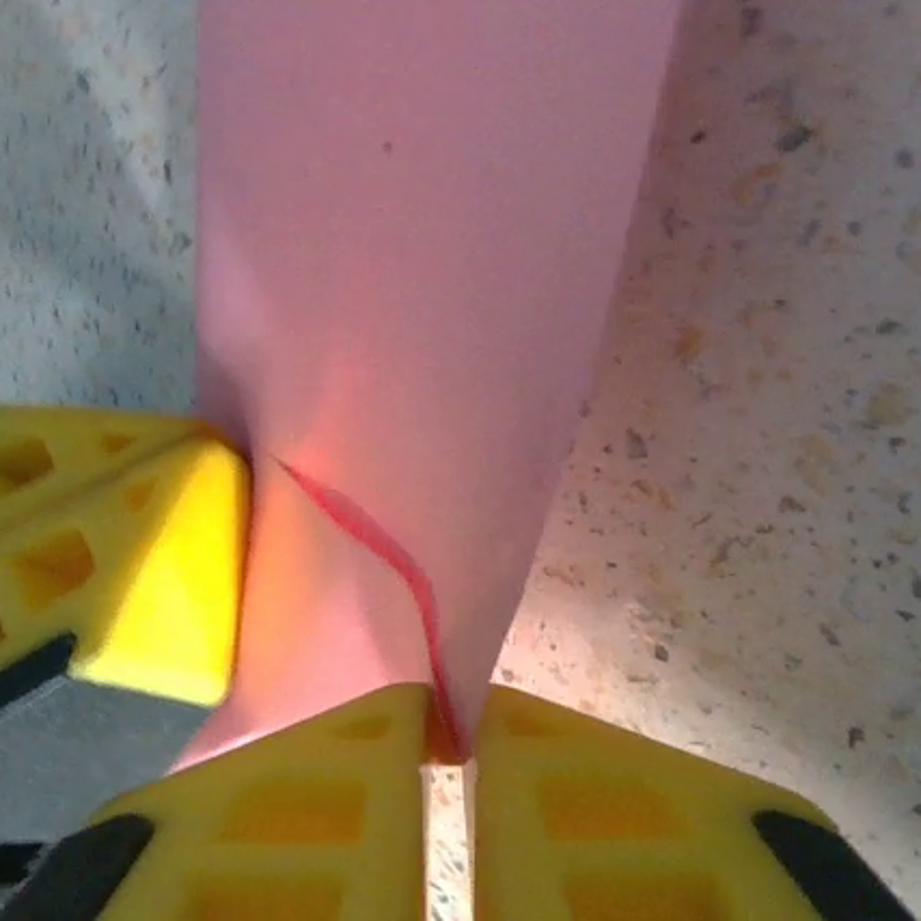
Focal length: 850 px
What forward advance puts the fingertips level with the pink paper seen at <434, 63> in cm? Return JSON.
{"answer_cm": 3.9}
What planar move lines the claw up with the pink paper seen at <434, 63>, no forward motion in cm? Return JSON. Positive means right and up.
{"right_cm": -0.2, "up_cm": 6.5}
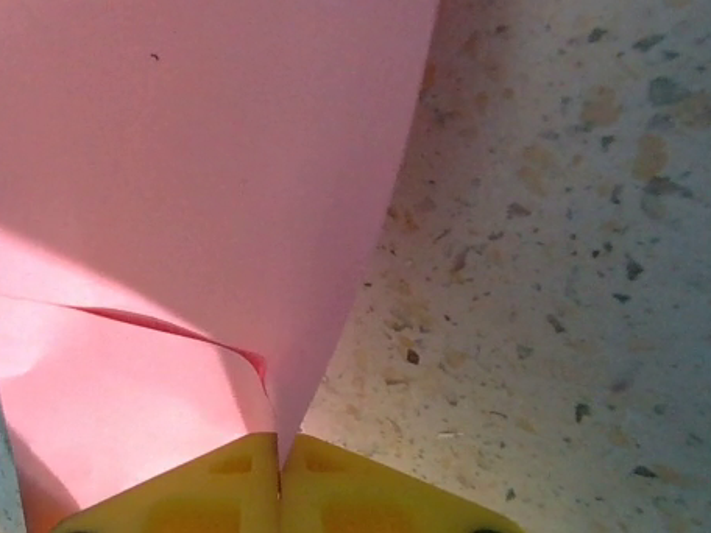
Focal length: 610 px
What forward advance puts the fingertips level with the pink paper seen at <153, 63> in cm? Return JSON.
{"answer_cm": 3.4}
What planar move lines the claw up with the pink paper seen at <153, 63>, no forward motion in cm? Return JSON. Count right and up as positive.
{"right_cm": -2.1, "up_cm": 5.4}
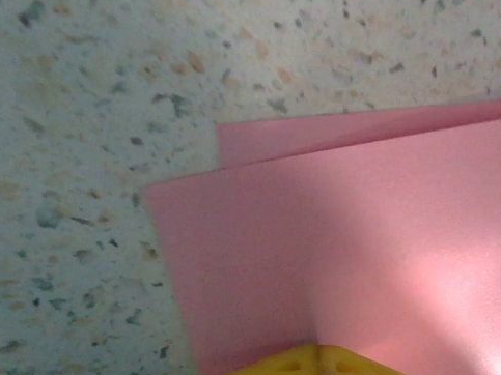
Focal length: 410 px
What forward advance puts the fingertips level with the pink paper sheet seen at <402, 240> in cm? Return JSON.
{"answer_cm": 1.3}
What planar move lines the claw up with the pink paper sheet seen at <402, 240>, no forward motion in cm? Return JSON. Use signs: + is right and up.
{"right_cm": 1.9, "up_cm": 2.6}
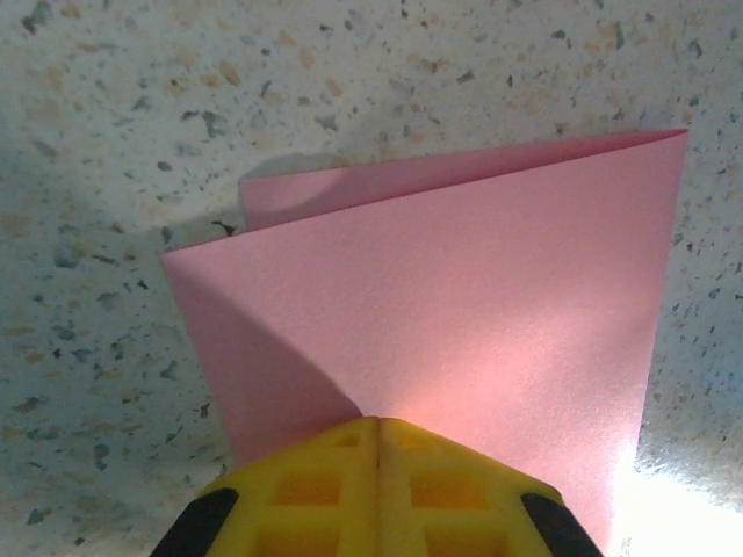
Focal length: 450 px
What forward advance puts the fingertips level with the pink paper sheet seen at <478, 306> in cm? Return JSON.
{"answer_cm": 1.3}
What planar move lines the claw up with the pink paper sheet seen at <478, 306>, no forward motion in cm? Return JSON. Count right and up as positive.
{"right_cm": 2.1, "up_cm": 2.5}
